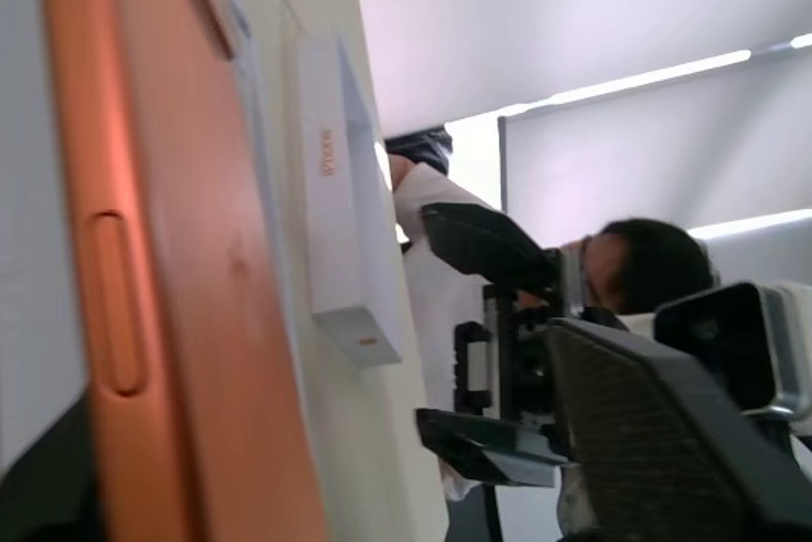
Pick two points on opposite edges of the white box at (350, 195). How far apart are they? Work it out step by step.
Real size ≈ 19.0 cm
Endpoints: (342, 46), (360, 365)
Size in the image = sqrt((360 - 342)^2 + (365 - 46)^2) = 320 px
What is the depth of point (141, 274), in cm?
6.1
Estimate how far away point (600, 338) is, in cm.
8.7
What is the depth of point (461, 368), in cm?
23.5
